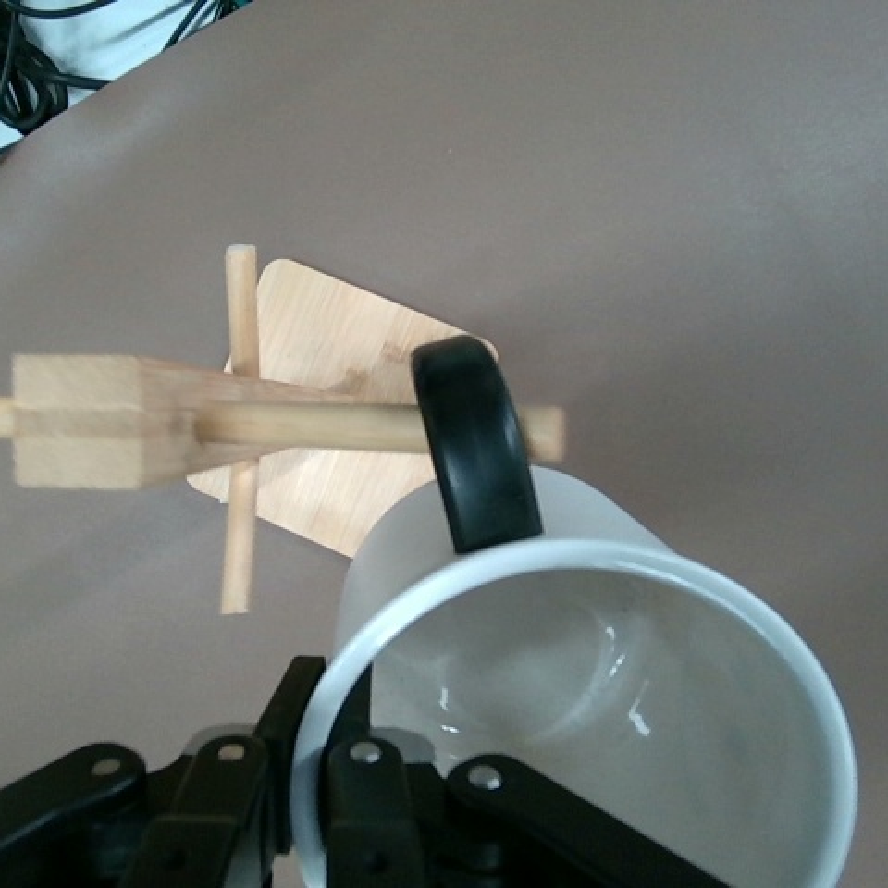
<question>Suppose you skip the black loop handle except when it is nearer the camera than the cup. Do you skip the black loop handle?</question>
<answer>no</answer>
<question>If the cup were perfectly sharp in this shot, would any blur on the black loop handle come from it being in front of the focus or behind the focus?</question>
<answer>in front of the focus</answer>
